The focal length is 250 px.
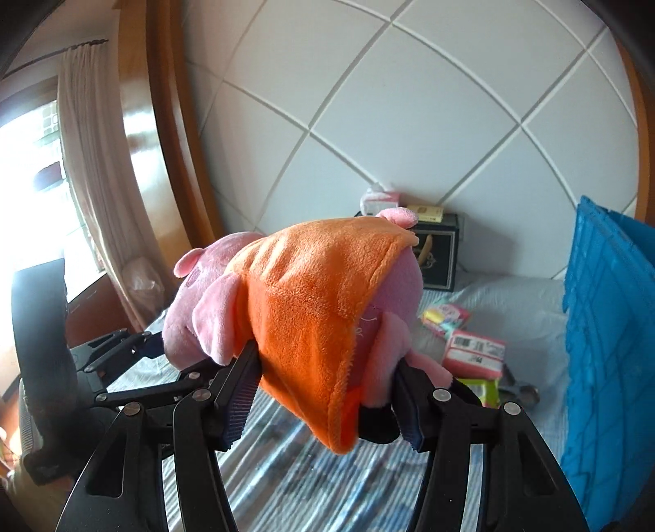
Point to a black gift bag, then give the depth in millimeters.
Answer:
(436,254), 552 millimeters

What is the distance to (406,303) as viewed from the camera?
9.9 cm

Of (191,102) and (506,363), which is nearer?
(506,363)

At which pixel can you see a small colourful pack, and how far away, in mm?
[446, 317], 455 mm

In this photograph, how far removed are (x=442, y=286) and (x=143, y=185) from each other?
121.6 centimetres

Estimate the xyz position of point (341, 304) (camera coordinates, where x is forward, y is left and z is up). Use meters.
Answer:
(0.083, -0.006, -0.008)

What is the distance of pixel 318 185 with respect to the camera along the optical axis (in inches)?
28.46

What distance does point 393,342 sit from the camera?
0.09 m

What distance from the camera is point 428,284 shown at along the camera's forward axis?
0.60 m

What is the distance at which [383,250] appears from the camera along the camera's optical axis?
8.9cm

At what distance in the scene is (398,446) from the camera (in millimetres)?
303

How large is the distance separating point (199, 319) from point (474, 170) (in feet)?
2.17

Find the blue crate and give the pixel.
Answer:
(606, 327)

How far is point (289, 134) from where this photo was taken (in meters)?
0.66

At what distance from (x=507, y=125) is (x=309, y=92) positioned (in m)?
0.54

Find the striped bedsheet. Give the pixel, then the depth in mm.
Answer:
(295,483), 275 mm

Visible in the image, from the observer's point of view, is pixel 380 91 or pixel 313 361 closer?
pixel 313 361

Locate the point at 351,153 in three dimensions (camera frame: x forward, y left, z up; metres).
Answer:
(0.627, -0.080, 0.346)

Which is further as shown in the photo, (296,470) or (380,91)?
(380,91)

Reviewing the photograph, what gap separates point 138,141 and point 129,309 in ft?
3.48

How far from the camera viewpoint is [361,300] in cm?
8.1
